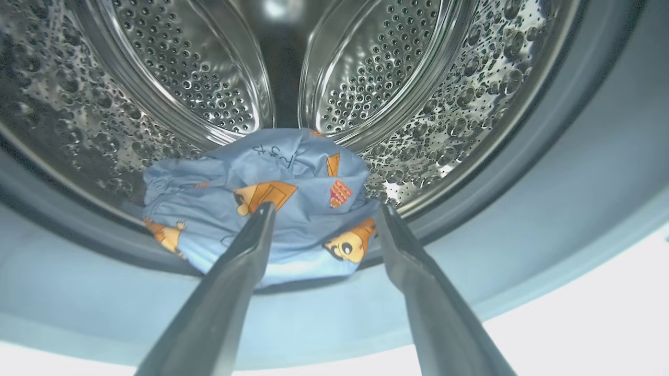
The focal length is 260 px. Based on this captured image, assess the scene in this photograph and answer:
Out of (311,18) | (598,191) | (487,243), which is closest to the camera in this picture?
(598,191)

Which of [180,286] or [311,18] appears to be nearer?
[180,286]

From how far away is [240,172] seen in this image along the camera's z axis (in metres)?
0.18

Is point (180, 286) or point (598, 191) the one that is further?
point (180, 286)

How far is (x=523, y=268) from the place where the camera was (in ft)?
0.39

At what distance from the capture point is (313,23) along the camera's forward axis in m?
0.35

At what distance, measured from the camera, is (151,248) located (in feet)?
0.56

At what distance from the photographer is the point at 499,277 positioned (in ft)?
0.42

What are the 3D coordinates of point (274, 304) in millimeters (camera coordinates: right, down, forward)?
(-40, 85, 173)

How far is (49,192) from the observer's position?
139mm

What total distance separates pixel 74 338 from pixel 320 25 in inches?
15.27

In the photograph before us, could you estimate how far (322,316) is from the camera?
165mm

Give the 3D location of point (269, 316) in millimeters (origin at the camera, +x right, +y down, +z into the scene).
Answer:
(-42, 91, 168)

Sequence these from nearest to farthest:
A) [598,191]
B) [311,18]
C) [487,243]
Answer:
[598,191], [487,243], [311,18]

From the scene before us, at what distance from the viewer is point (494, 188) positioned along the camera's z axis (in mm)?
144

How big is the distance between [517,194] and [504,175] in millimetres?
13

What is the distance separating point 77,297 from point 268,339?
10.8cm

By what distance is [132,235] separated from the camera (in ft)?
0.55

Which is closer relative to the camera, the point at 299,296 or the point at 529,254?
the point at 529,254

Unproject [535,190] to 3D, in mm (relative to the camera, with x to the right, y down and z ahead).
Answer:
(100, 5, 124)

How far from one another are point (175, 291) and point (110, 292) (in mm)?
35

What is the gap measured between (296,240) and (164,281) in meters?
0.09
